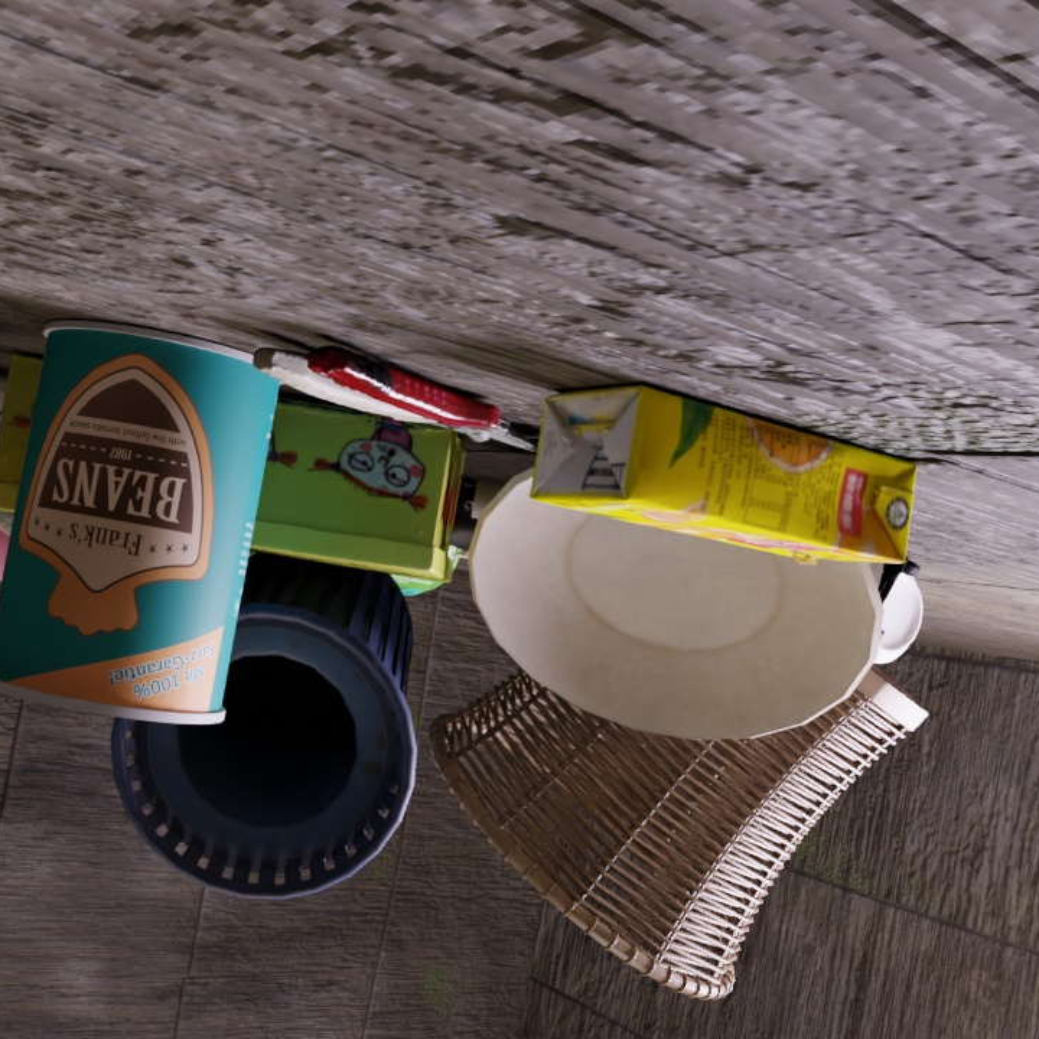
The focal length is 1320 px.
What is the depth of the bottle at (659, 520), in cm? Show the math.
Opposite edges: (475, 531), (905, 533)
Real size ≈ 21.4 cm
Size in pixels = sqrt((905 - 475)^2 + (533 - 531)^2) = 430 px
Depth = focal length * real size / size in pixels = 1320 * 21.4 / 430 = 65.7 cm
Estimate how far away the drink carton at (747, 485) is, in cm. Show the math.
Opposite edges: (539, 434), (913, 512)
Real size ≈ 13.9 cm
Size in pixels = sqrt((913 - 539)^2 + (512 - 434)^2) = 382 px
Depth = focal length * real size / size in pixels = 1320 * 13.9 / 382 = 48.0 cm
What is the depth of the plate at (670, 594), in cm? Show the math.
Opposite edges: (468, 552), (874, 662)
Real size ≈ 19.8 cm
Size in pixels = sqrt((874 - 468)^2 + (662 - 552)^2) = 421 px
Depth = focal length * real size / size in pixels = 1320 * 19.8 / 421 = 62.1 cm
